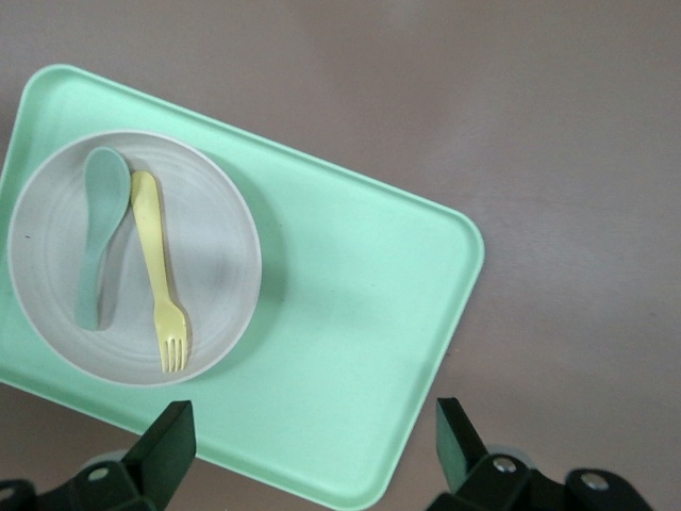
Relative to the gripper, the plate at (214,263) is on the left.
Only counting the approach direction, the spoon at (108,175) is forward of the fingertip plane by 16.1 centimetres.
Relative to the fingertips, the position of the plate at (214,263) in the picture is higher.
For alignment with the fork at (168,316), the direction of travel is left.
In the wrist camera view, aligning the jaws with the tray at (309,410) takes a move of 1.6 centimetres to the left and 8.8 centimetres down.
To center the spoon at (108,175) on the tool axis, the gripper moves 16.6 centimetres to the left and 10.4 centimetres up.
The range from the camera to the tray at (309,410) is 34.3 centimetres.
